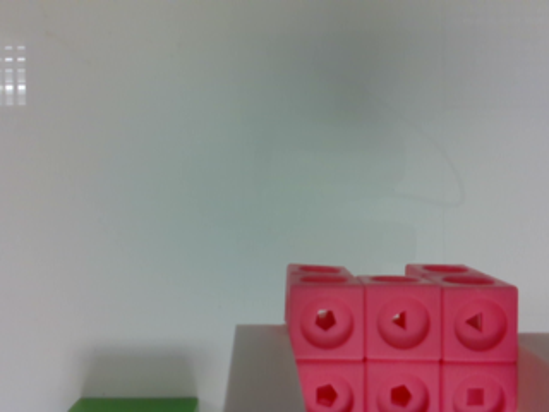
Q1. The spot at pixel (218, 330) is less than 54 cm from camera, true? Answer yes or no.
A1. yes

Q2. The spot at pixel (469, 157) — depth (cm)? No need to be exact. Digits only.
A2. 26

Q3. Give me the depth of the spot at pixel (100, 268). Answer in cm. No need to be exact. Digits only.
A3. 26

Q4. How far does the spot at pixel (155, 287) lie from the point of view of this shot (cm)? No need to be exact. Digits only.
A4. 26

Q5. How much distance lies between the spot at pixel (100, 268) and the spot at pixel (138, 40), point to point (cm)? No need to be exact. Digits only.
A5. 11

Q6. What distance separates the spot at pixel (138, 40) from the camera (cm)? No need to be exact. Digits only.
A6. 26

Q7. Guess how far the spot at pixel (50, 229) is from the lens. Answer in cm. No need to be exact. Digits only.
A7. 26

